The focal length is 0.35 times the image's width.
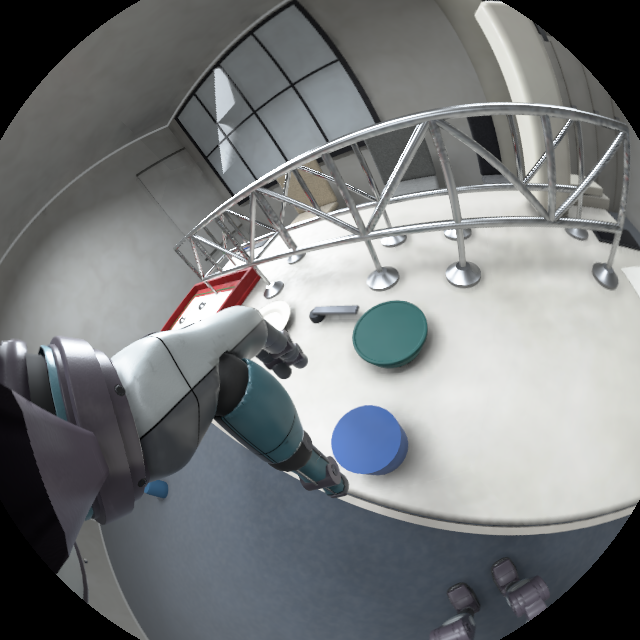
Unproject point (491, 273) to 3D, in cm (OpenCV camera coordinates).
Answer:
(40.5, -11.0, 40.4)

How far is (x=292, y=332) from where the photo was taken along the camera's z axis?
613mm

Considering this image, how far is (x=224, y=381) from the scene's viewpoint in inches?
3.28

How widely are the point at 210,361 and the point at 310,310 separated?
1.832 ft

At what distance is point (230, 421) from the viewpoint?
85mm

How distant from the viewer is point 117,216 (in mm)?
1823

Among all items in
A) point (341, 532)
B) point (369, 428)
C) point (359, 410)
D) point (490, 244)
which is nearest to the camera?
point (369, 428)

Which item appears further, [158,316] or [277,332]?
[158,316]

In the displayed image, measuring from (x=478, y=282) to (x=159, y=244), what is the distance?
344.2 cm

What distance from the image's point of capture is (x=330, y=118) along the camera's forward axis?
165.5 centimetres

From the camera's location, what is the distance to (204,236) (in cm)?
298.2

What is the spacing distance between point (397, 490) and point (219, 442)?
160.4 cm

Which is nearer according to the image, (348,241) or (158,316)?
(348,241)

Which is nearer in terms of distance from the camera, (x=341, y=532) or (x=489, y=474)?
(x=489, y=474)

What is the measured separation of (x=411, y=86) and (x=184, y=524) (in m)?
4.26

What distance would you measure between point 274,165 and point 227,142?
2.751ft

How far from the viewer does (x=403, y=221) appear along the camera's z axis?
2.373 feet

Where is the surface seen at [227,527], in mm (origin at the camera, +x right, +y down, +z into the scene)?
(-596, 1336, 884)

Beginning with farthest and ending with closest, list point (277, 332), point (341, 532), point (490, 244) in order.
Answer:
1. point (341, 532)
2. point (490, 244)
3. point (277, 332)

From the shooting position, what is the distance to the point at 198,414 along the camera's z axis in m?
0.07

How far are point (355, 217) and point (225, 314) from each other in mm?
414

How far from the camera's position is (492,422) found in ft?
0.80

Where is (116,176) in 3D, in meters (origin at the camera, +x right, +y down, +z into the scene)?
(-2.819, -1.987, 1.644)
